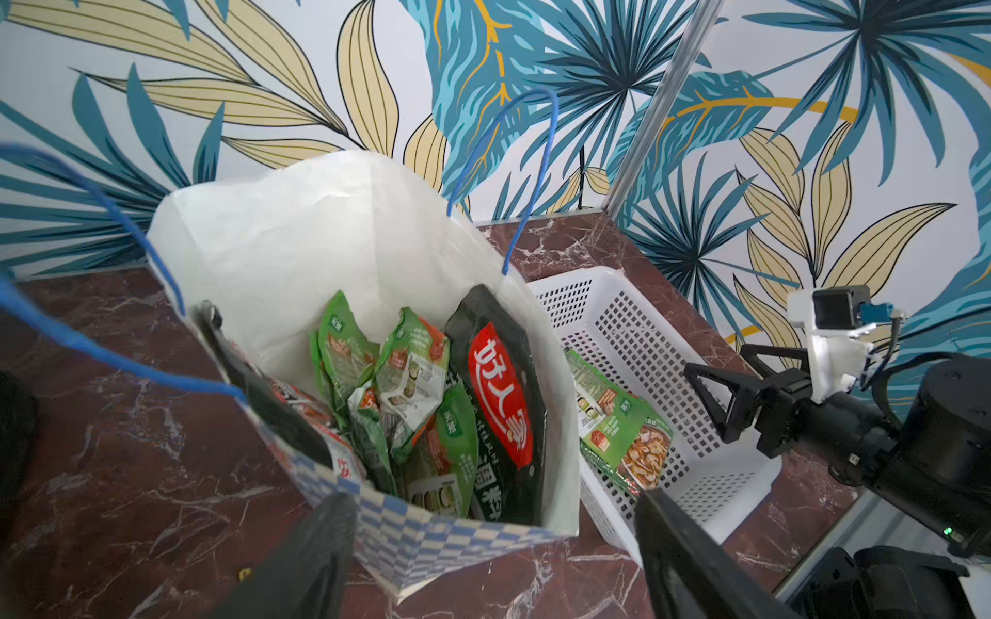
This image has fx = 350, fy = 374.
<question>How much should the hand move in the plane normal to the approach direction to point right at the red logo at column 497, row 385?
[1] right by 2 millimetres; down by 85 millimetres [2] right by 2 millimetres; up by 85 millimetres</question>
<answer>[1] right by 2 millimetres; down by 85 millimetres</answer>
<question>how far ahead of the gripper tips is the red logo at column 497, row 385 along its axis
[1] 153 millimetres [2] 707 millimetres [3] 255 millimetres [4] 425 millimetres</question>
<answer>[1] 153 millimetres</answer>
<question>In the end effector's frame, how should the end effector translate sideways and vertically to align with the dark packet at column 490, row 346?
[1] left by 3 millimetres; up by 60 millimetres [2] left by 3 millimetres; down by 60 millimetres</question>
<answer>[2] left by 3 millimetres; down by 60 millimetres</answer>
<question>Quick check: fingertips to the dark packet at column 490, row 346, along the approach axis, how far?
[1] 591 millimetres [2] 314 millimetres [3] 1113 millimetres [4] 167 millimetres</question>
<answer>[4] 167 millimetres</answer>
